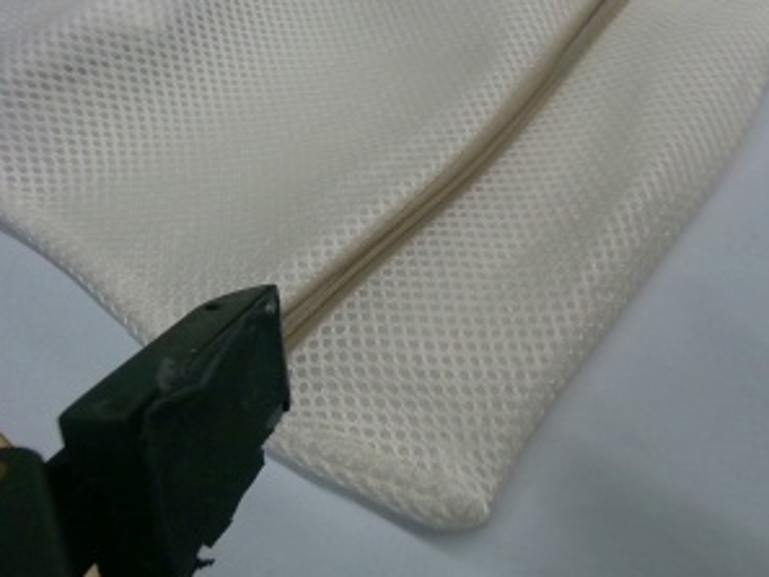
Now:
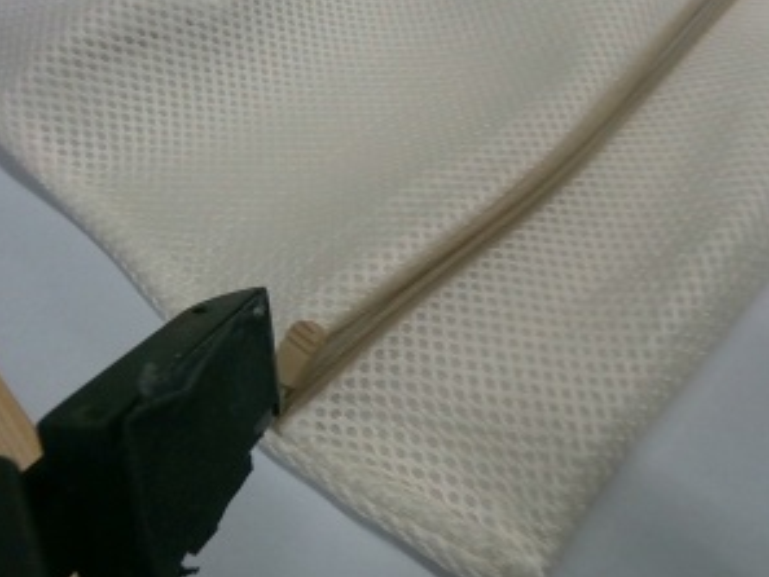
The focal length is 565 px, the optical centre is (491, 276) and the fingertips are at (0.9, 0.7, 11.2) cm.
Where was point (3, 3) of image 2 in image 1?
out of view
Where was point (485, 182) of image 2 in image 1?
[416, 169]
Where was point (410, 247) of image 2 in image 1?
[348, 232]
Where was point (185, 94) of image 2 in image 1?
[128, 116]
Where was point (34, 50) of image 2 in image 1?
out of view
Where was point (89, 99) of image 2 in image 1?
[33, 127]
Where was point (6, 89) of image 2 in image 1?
out of view
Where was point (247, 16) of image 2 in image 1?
[182, 38]
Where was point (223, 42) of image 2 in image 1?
[162, 64]
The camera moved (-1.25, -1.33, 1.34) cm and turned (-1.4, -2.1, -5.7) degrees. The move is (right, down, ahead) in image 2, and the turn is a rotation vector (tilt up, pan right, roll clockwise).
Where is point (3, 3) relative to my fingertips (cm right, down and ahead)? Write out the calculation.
Same point in image 1: out of view, so can't triangulate
Estimated depth ≈ 21.0 cm
Right of the camera ≈ -18.3 cm
Down from the camera ≈ -10.2 cm
Offset = (right, down, depth) - fingertips = (-18.3, -10.2, 21.0) - (0.9, 0.7, 11.2) = (-19.2, -10.9, 9.8) cm
Would closing now pinch that exact spot? no
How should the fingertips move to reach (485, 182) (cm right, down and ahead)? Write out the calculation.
Same point in image 1: (416, 169)
Lens distortion: small
Corrected for the turn = (416, 169) rotated by (1.4, 2.1, 5.7) degrees = (448, 149)
Disparity in x = 448 - 485 = -37 px
Pixels from centre = 448 - 491 = -43 px
Depth = (focal length * move right - pixels from centre * move ahead) / disparity = (565 * (-1.25) - (-43) * 1.34) / (-37) = (-706.25 - (-57.62)) / (-37) = -648.63 / (-37) = 17.5 cm
Right of the camera = (x - centre x) * depth / focal length = (485 - 491) * 17.5 / 565 = -0.2 cm
Down from the camera = (y - centre y) * depth / focal length = (182 - 276) * 17.5 / 565 = -2.9 cm
Offset = (right, down, depth) - fingertips = (-0.2, -2.9, 17.5) - (0.9, 0.7, 11.2) = (-1.1, -3.6, 6.3) cm
Would closing now pinch that exact spot? no
